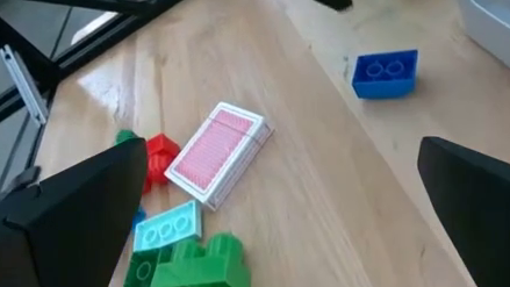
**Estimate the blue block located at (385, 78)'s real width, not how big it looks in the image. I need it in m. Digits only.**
0.047

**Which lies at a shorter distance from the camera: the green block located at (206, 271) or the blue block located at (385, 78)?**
green block

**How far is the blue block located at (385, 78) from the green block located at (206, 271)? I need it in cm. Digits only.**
19.6

